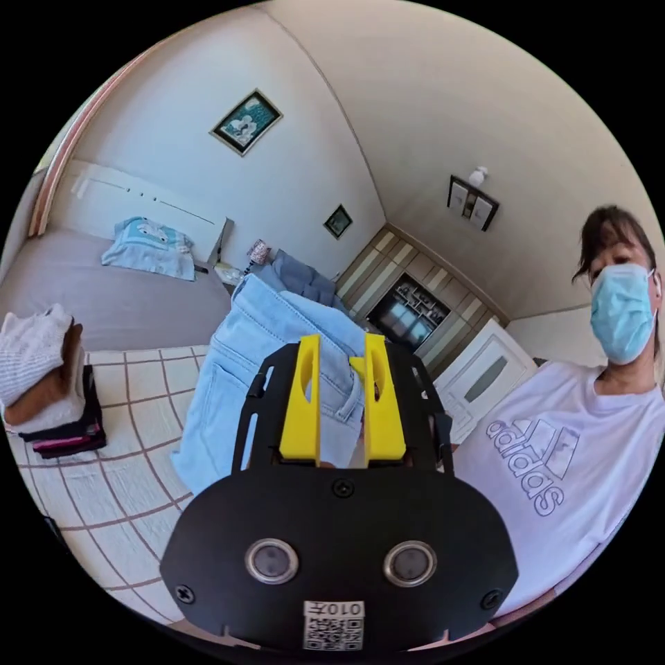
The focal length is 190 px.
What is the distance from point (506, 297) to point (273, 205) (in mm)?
4776

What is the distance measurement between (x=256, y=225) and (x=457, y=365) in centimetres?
344.7

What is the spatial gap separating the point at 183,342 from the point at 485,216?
3.457m

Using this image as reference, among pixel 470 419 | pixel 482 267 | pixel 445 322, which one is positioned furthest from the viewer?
pixel 445 322

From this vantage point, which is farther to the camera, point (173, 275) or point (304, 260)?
point (304, 260)

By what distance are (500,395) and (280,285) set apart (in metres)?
3.297

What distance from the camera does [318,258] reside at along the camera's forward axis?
12.691 feet

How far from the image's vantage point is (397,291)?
4773 mm

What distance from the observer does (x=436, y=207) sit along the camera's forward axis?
2654 millimetres

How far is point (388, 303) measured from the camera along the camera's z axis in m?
4.849

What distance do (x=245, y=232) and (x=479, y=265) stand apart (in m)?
4.301

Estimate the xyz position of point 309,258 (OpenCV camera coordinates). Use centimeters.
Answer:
(-52.5, -159.3, 367.9)

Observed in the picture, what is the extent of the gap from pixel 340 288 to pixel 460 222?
3318mm

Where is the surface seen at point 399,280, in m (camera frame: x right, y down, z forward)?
(1.632, -1.500, 4.733)

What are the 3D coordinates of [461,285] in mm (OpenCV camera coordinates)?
(3129, -1327, 4149)

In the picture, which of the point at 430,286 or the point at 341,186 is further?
the point at 430,286

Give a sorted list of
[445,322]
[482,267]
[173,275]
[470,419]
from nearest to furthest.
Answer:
[173,275], [470,419], [482,267], [445,322]

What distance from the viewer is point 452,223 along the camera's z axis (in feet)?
8.964

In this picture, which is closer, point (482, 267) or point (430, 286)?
point (482, 267)

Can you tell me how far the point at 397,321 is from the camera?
4.811m

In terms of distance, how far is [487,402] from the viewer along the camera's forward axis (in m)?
2.037

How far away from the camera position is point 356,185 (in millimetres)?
3027

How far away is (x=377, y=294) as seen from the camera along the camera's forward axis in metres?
4.872
